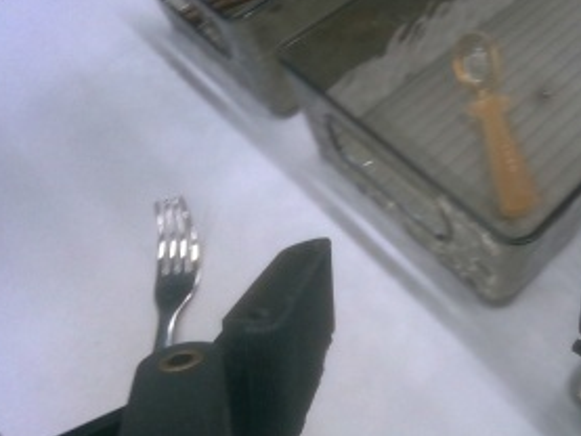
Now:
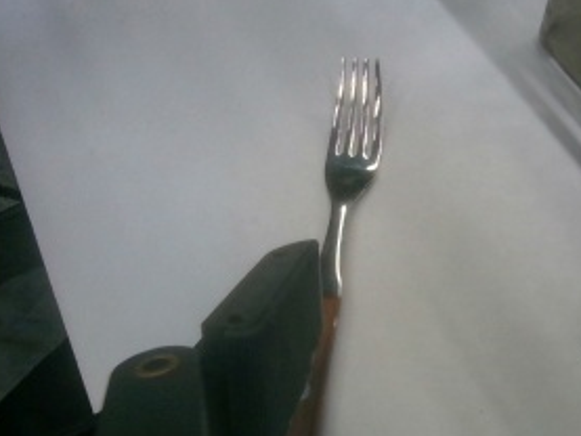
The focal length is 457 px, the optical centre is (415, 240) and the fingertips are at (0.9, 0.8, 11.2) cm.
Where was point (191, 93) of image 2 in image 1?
[41, 249]
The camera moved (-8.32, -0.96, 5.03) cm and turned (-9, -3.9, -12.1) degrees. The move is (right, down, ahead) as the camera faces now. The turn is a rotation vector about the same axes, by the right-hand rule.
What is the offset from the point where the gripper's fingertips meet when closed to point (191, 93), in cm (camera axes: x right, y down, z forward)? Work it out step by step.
Same point in image 1: (41, 249)
Lens distortion: small
Without the rotation = (41, 249) rotated by (9, 3.9, 12.1) degrees = (96, 105)
Parallax in x = 96 − 191 = -95 px
Pixels from centre = 96 − 415 = -319 px
Depth = (focal length × move right − pixels from centre × move ahead) ÷ parallax = (457 × (-8.32) − (-319) × 5.03) ÷ (-95) = (-3802.24 − (-1604.57)) ÷ (-95) = -2197.67 ÷ (-95) = 23.1 cm
Right of the camera ≈ -11.5 cm
Down from the camera ≈ -7.6 cm
Offset = (right, down, depth) − fingertips = (-11.5, -7.6, 23.1) − (0.9, 0.8, 11.2) = (-12.4, -8.4, 11.9) cm
Between the fingers? no
